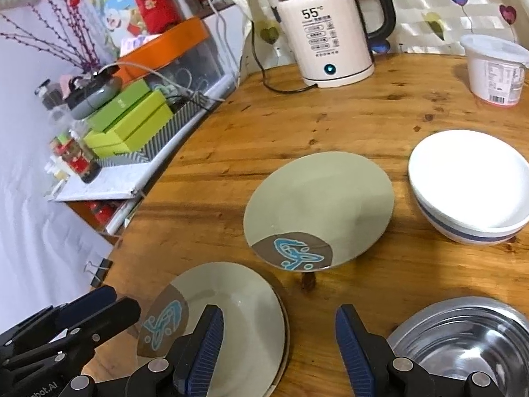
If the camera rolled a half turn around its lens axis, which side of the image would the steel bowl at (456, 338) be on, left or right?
left
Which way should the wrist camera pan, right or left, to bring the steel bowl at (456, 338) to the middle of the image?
right
